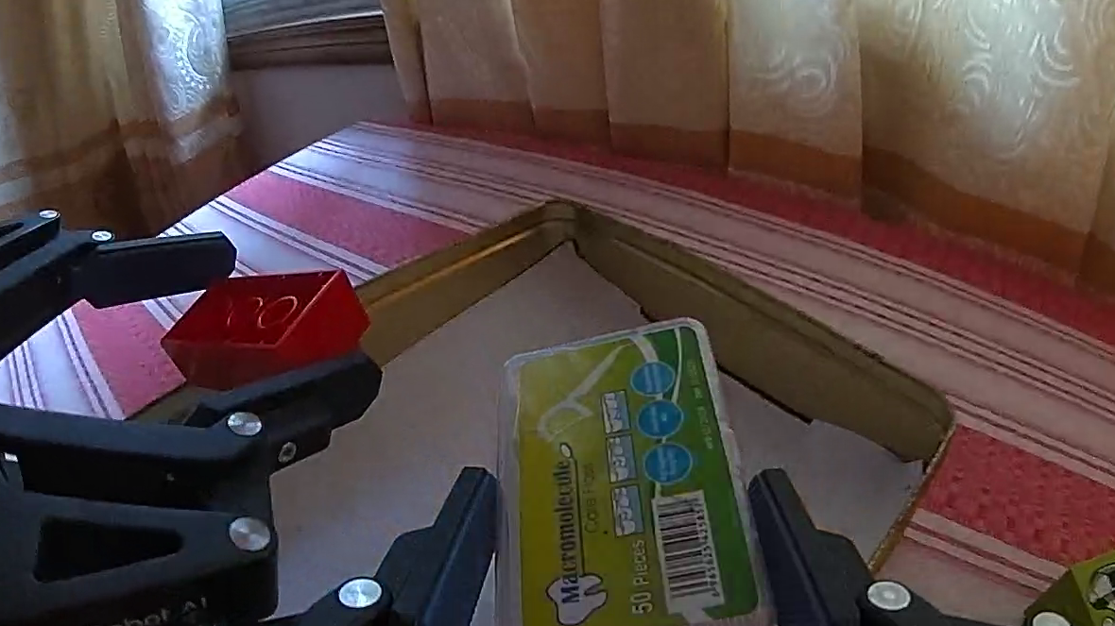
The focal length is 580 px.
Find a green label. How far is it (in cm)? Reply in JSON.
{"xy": [631, 531], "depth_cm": 10.2}
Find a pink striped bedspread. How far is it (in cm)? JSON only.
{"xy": [1104, 429], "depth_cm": 20.7}
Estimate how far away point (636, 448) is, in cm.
11.5
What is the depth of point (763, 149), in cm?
36.4
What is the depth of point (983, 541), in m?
0.17
